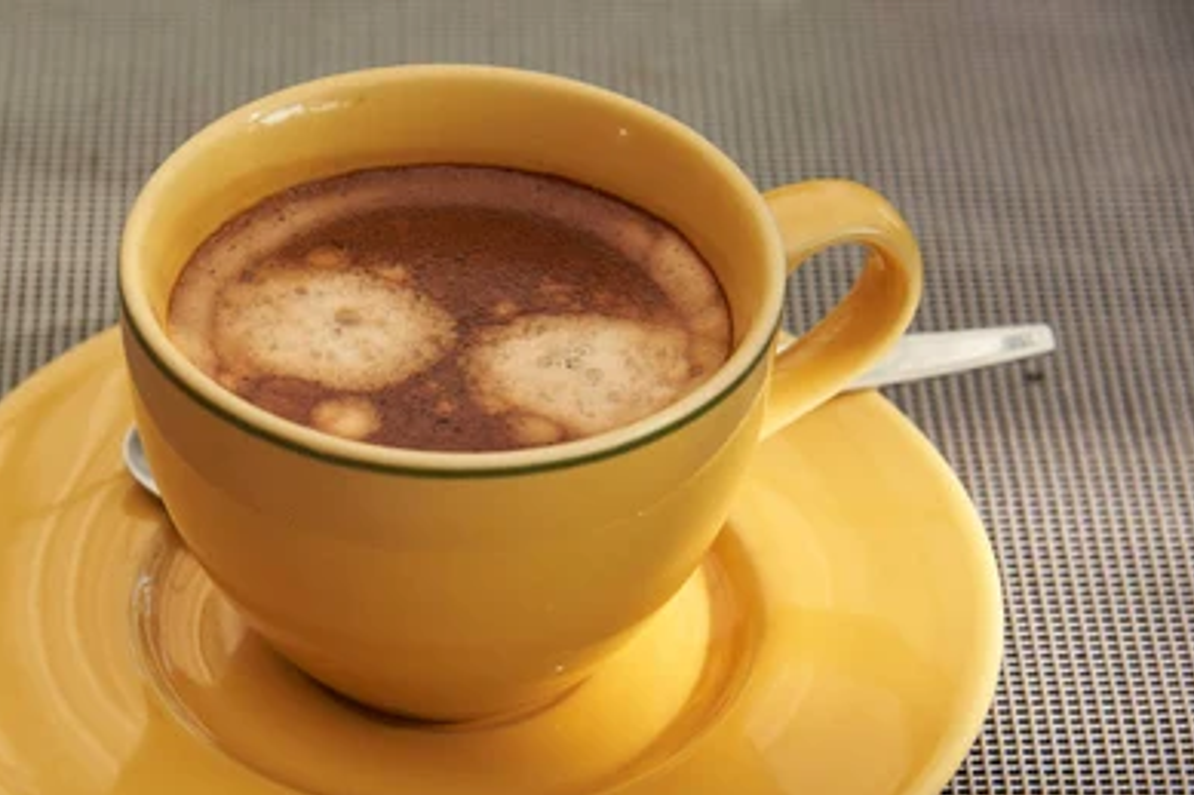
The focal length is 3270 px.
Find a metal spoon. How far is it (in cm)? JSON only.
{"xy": [888, 372], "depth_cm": 49.4}
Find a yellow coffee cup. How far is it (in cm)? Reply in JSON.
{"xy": [489, 520], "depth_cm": 39.8}
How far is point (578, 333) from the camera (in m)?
0.435
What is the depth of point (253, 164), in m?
0.446
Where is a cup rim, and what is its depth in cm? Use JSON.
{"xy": [428, 458], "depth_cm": 39.3}
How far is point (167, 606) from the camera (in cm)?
46.1
